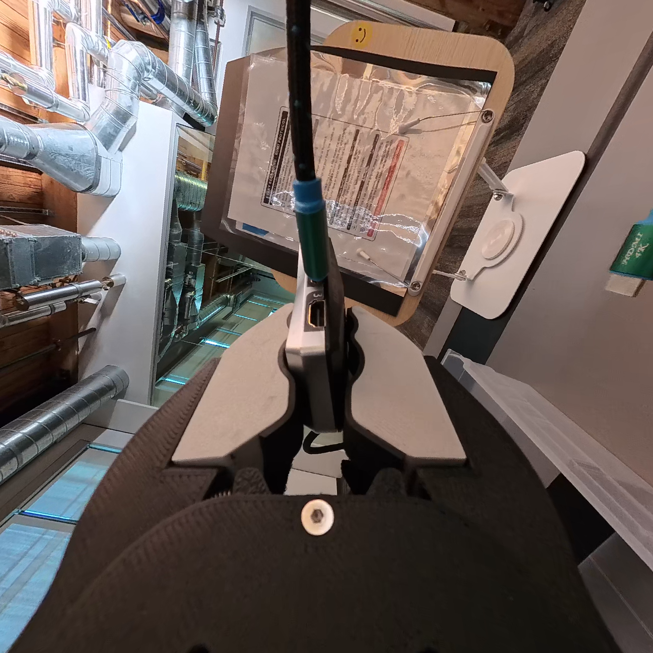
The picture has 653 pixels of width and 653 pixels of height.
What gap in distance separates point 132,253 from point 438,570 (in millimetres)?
3233

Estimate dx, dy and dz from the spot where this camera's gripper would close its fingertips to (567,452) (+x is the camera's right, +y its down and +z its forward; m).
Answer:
(0.165, 0.095, 0.043)

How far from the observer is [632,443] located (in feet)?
0.698

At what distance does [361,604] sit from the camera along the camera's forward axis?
0.040m

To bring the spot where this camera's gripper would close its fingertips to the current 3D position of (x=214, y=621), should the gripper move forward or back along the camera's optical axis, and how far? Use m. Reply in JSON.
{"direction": "back", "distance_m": 0.105}

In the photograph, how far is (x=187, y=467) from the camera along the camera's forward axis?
2.44 inches

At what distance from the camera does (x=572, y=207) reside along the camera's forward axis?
327mm

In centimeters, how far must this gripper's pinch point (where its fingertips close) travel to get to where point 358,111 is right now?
33.0

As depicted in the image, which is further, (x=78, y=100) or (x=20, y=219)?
(x=20, y=219)

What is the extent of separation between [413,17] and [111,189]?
382.8 centimetres

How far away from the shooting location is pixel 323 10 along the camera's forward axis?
3418 mm

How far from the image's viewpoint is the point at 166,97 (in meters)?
2.421

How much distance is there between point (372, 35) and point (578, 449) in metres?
0.469

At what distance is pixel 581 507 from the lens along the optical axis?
0.234 m

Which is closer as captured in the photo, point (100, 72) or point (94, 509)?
point (94, 509)

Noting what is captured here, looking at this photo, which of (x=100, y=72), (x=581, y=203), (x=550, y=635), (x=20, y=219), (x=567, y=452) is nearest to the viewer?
(x=550, y=635)

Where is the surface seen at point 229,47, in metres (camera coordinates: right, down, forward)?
(-1.100, -3.176, 3.114)

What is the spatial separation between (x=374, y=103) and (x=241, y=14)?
4.268 m

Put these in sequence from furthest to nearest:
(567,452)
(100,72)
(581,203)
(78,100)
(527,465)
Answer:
(100,72), (78,100), (581,203), (567,452), (527,465)

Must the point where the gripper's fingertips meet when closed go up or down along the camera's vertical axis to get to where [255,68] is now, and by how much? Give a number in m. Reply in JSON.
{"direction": "up", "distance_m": 0.332}

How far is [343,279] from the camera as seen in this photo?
15.75 inches

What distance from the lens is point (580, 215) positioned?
30.9 centimetres

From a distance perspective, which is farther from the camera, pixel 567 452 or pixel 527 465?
pixel 567 452

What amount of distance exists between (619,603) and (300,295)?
12.46 inches

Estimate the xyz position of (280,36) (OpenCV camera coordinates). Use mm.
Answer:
(-526, -3336, 3148)

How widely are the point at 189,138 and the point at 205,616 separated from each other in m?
3.336

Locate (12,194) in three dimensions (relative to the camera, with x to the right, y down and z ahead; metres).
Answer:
(-2.522, -1.060, 2.197)
